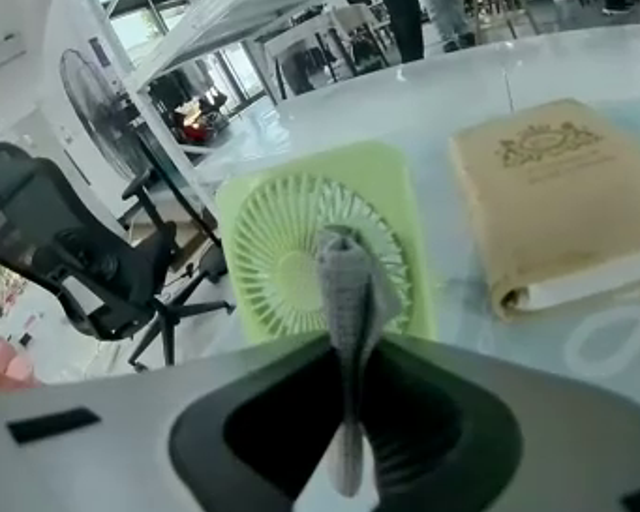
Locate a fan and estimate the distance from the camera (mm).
column 306, row 248, 152 mm
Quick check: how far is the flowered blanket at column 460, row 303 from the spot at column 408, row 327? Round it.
I don't see any flowered blanket in this image.
